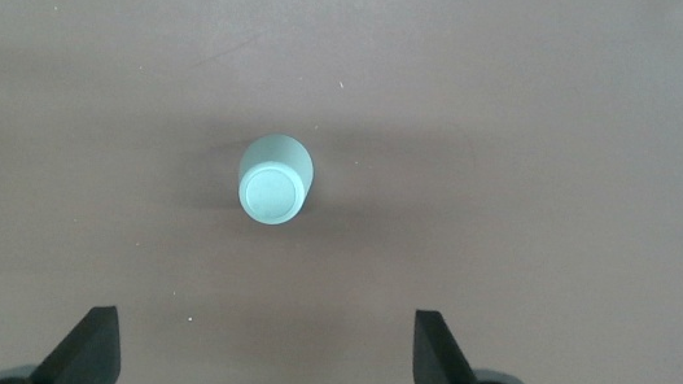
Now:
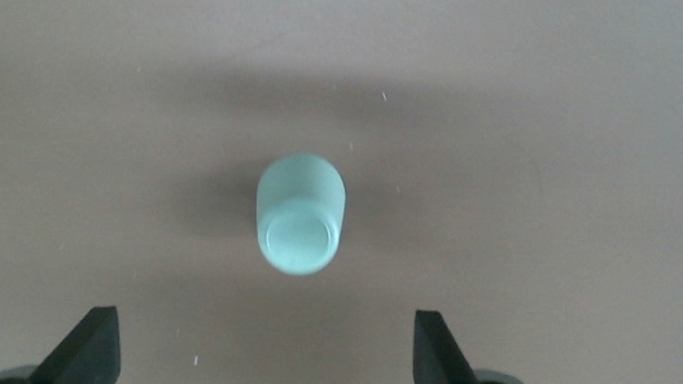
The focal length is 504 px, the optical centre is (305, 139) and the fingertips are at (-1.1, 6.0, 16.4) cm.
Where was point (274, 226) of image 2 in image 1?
[252, 184]
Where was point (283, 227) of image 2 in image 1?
[259, 185]
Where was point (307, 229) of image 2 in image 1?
[279, 187]
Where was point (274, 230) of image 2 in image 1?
[252, 187]
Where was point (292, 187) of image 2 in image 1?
[267, 155]
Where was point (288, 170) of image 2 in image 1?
[265, 143]
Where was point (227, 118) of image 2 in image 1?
[214, 107]
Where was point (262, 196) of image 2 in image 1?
[243, 165]
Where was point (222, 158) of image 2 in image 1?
[210, 141]
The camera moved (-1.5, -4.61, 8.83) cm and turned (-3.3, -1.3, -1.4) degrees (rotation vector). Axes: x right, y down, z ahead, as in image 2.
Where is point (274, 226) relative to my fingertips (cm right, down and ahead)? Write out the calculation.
Match in image 1: (252, 184)
Lens distortion: small
Without the rotation = (252, 184) rotated by (3.3, 1.3, 1.4) degrees = (263, 154)
Parallax in y = 154 − 226 = -72 px
Pixels from centre = 154 − 139 = 15 px
Depth = (focal length × move down − pixels from centre × move ahead) / parallax = (504 × (-4.61) − 15 × 8.83) / (-72) = (-2323.44 − 132.45) / (-72) = -2455.89 / (-72) = 34.1 cm
Right of the camera = (x − centre x) × depth / focal length = (274 − 305) × 34.1 / 504 = -2.1 cm
Down from the camera = (y − centre y) × depth / focal length = (226 − 139) × 34.1 / 504 = 5.9 cm
Offset = (right, down, depth) − fingertips = (-2.1, 5.9, 34.1) − (-1.1, 6.0, 16.4) = (-1.0, -0.1, 17.7) cm
Would closing now pinch that exact spot? no
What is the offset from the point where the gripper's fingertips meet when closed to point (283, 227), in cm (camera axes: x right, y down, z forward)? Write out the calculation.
Match in image 1: (259, 185)
Lens distortion: small
Without the rotation = (259, 185) rotated by (3.3, 1.3, 1.4) degrees = (270, 155)
Parallax in y = 155 − 227 = -72 px
Pixels from centre = 155 − 139 = 16 px
Depth = (focal length × move down − pixels from centre × move ahead) / parallax = (504 × (-4.61) − 16 × 8.83) / (-72) = (-2323.44 − 141.28) / (-72) = -2464.72 / (-72) = 34.2 cm
Right of the camera = (x − centre x) × depth / focal length = (283 − 305) × 34.2 / 504 = -1.5 cm
Down from the camera = (y − centre y) × depth / focal length = (227 − 139) × 34.2 / 504 = 6.0 cm
Offset = (right, down, depth) − fingertips = (-1.5, 6.0, 34.2) − (-1.1, 6.0, 16.4) = (-0.4, 0.0, 17.8) cm
Would closing now pinch that exact spot? no
